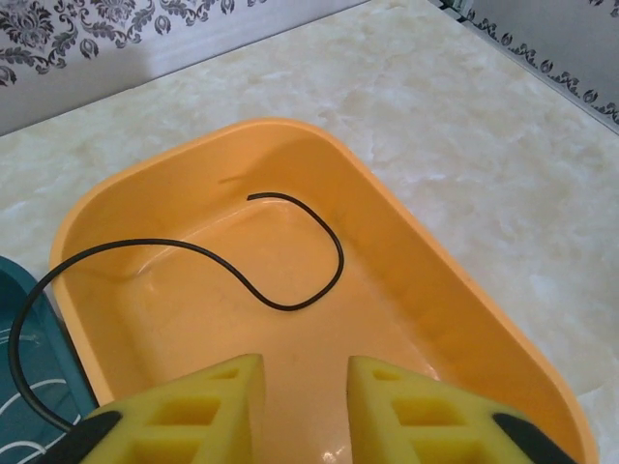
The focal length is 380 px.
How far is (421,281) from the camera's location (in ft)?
0.68

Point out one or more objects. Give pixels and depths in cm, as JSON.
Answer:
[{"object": "orange bin", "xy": [456, 290], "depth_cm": 18.9}]

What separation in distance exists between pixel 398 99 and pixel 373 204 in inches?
6.75

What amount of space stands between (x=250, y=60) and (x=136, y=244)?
0.22m

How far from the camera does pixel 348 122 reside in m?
0.32

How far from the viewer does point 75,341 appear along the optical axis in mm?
155

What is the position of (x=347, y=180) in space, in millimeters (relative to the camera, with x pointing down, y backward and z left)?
(-32, -223, -26)

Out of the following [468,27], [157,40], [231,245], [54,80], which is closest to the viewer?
[231,245]

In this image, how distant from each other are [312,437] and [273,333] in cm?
5.9

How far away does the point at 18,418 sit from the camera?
7.57 inches

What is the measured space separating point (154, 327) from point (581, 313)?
10.80 inches

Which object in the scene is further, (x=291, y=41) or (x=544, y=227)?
(x=291, y=41)

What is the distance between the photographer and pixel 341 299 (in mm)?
238

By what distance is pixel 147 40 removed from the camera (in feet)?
1.00

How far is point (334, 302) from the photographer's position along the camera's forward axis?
0.24 m

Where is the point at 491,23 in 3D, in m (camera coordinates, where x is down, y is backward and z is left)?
(-0.265, -0.471, -0.237)

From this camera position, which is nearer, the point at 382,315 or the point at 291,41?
the point at 382,315

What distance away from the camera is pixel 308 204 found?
26.2cm
